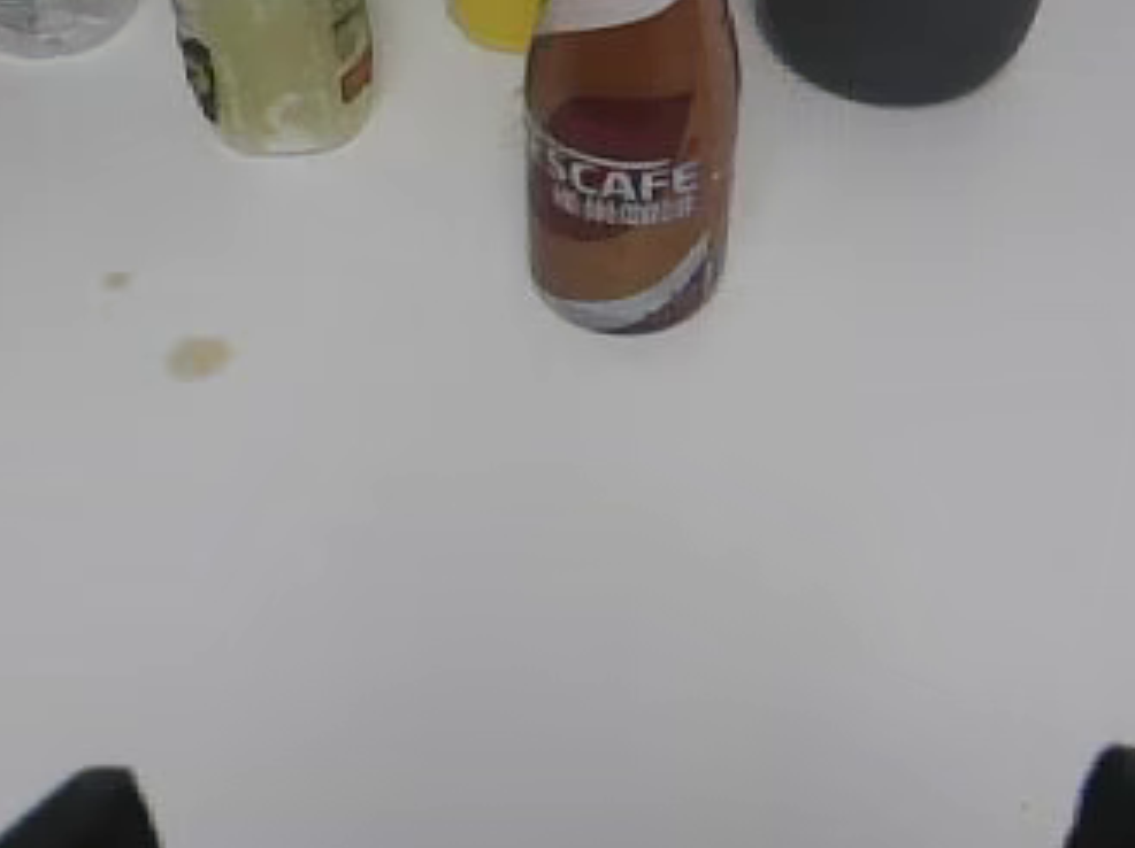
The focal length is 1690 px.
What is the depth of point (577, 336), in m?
0.468
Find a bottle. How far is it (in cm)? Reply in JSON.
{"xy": [629, 60], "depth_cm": 39.7}
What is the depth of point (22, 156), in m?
0.507
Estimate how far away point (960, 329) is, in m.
0.472
